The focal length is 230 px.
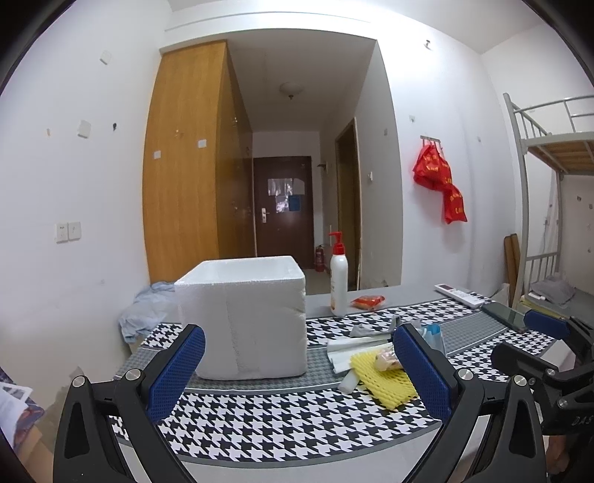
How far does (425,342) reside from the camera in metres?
0.086

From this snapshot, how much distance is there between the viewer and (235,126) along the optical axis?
6.362 ft

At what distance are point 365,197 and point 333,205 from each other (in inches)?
44.41

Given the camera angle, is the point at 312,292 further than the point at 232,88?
Yes

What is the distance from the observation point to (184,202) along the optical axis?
133.3cm

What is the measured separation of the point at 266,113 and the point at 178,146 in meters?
2.043

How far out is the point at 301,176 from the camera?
371.4 cm

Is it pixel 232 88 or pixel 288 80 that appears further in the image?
pixel 288 80

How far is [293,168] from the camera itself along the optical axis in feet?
12.063

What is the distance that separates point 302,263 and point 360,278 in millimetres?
1789

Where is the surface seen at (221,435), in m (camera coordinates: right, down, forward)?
(-0.087, 0.201, 0.191)

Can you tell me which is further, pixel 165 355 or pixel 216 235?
pixel 216 235

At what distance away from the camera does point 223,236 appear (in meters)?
1.579

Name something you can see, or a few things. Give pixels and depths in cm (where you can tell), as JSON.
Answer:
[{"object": "yellow foam net", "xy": [384, 378]}, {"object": "white foam box", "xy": [247, 318], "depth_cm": 27.6}, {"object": "bunk bed", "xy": [549, 156]}]

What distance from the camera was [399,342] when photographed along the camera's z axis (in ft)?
0.331

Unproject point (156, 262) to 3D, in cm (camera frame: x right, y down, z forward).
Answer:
(-99.1, 3.0, 138.1)

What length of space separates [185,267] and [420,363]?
5.125 ft

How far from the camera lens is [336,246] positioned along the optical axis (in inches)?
20.17
